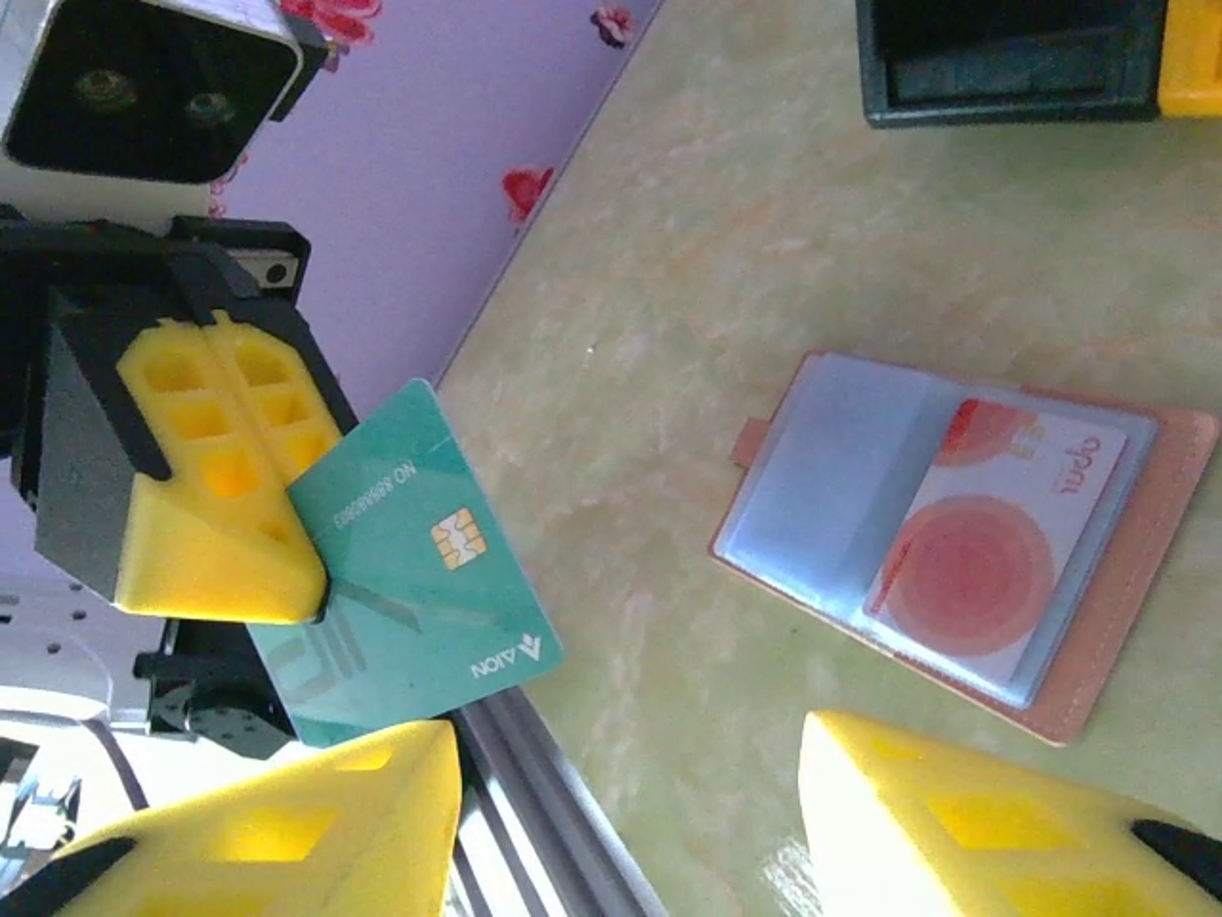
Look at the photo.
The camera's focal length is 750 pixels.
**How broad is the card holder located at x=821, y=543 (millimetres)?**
Roughly 100 millimetres.

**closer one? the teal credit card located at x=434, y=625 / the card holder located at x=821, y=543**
The teal credit card.

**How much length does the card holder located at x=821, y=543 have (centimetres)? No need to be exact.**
Roughly 15 centimetres.

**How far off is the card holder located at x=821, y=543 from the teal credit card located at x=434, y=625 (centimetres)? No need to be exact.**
Roughly 18 centimetres.

